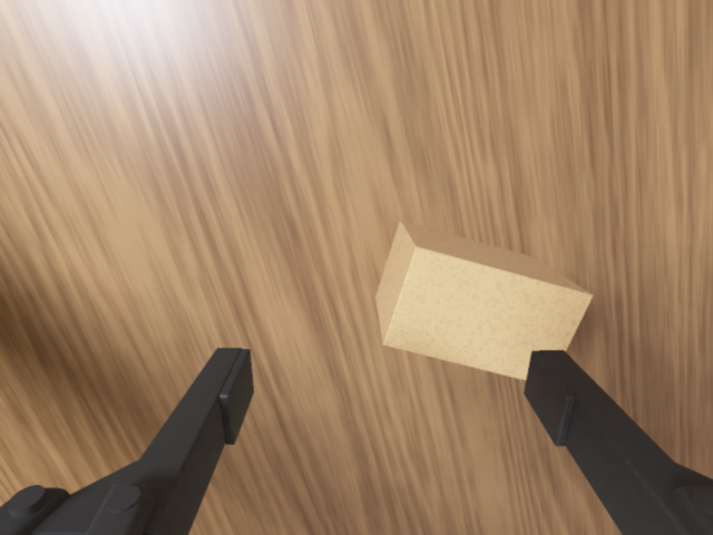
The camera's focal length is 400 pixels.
Can you estimate how far the box at x=474, y=302 is from pixel x=197, y=154 in cm?

18.2 cm

Could you check which is nearer to the camera, pixel x=241, y=436 or pixel x=543, y=13?

pixel x=543, y=13

Which is closer to the camera if you compare pixel x=432, y=175 and pixel x=425, y=451?

pixel x=432, y=175

Work out how far pixel x=432, y=175 is from pixel x=217, y=202. (in cm)

13.5 cm

nearer the camera? the box at x=474, y=302 or pixel x=217, y=202

the box at x=474, y=302

